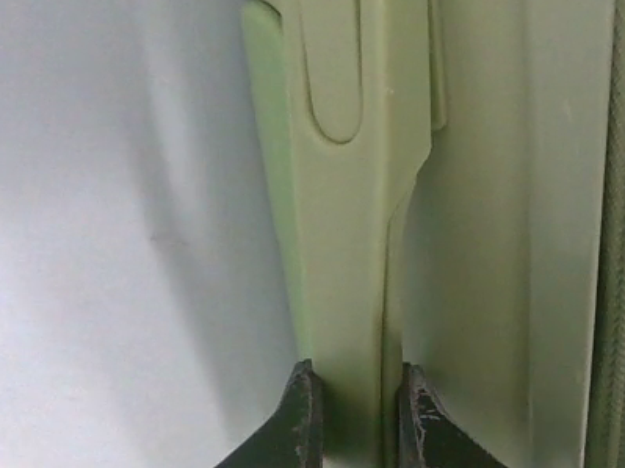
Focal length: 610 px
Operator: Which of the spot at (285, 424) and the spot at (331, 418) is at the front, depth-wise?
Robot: The spot at (285, 424).
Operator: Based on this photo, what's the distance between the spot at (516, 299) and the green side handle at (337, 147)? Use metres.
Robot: 0.05 m.
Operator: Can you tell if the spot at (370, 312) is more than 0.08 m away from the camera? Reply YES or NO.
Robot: YES.
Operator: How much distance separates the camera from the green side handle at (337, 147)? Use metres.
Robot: 0.11 m.
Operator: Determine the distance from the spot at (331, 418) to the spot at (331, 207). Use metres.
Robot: 0.05 m.
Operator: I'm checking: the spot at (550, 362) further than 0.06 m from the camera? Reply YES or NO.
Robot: YES.
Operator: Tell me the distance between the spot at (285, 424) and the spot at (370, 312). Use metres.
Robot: 0.03 m.
